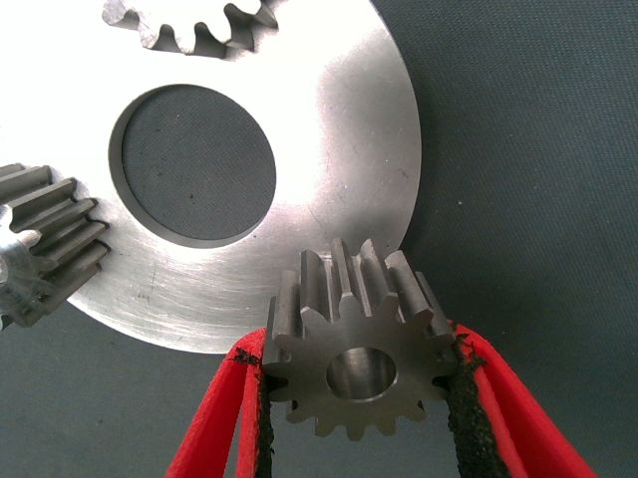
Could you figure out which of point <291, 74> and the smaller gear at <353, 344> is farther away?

point <291, 74>

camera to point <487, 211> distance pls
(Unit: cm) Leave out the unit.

12.9

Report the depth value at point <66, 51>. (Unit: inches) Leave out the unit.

4.0

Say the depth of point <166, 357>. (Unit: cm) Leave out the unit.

15.3

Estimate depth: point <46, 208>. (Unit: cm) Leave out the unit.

10.6

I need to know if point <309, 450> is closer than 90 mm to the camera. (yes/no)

no

